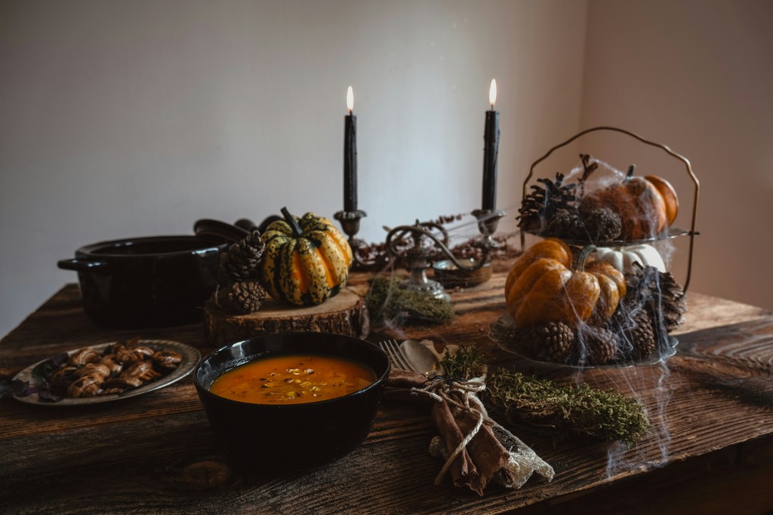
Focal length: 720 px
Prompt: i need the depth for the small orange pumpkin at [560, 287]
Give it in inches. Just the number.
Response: 31

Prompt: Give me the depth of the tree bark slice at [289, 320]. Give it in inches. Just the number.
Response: 33

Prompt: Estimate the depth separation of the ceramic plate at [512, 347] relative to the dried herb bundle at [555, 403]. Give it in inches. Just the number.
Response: 5

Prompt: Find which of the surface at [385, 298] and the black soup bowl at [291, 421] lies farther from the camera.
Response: surface at [385, 298]

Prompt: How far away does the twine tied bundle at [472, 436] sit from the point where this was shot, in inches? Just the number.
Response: 23

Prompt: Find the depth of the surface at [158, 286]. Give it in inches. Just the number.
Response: 35

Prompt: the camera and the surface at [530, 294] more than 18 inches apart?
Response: Yes

